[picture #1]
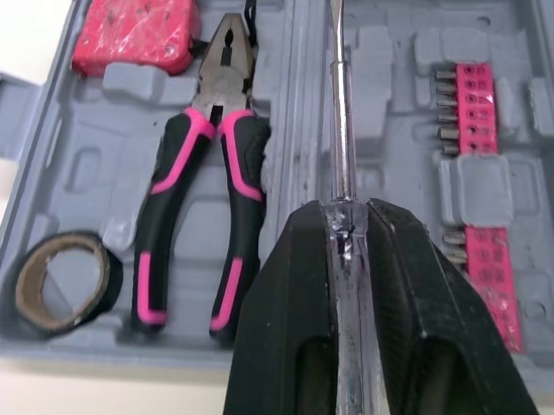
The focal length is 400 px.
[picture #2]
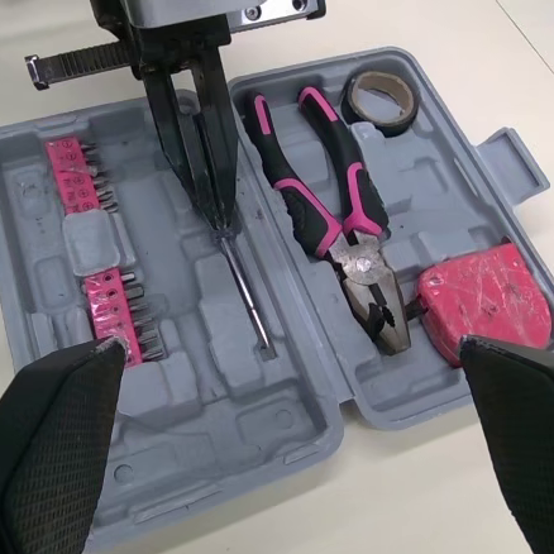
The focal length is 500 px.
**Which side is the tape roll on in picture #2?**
right

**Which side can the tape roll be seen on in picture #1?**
left

